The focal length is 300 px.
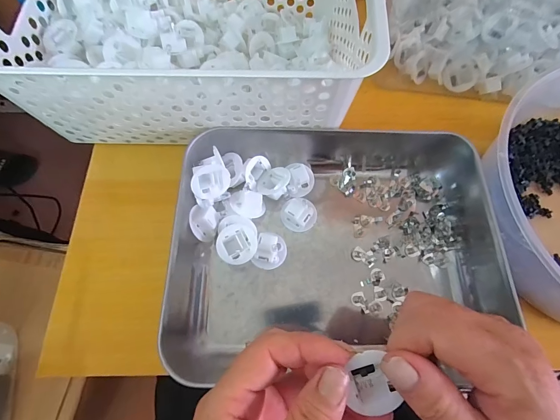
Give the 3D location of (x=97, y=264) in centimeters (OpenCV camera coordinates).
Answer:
(-15.8, 4.7, 26.5)

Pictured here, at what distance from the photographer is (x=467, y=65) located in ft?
1.06

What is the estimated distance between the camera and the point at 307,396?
13.8 centimetres

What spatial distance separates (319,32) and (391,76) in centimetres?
9.3

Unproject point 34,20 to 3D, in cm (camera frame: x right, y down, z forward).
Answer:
(-22.4, -17.2, 27.9)

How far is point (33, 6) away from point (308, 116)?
0.27 meters

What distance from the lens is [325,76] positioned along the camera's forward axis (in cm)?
20.4

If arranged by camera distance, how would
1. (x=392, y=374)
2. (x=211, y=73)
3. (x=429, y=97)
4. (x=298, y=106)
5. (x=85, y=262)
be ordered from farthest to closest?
(x=429, y=97)
(x=85, y=262)
(x=298, y=106)
(x=211, y=73)
(x=392, y=374)

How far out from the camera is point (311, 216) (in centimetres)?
27.7

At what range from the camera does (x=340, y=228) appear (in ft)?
0.92

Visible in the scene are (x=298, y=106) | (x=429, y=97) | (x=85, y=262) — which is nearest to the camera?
(x=298, y=106)

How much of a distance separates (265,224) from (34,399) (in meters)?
0.26

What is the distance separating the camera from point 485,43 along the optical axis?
32.3cm

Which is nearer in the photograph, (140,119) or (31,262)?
(140,119)

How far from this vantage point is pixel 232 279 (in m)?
0.26

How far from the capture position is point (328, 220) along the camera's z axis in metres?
0.28

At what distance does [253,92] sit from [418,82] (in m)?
0.22

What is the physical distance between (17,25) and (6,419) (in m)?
0.34

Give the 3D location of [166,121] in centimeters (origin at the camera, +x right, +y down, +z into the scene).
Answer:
(-9.6, -7.4, 25.6)

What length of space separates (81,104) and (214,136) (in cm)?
10.2

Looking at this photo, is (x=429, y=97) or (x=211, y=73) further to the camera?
(x=429, y=97)

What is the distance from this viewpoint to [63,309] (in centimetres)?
25.2

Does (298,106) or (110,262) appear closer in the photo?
(298,106)
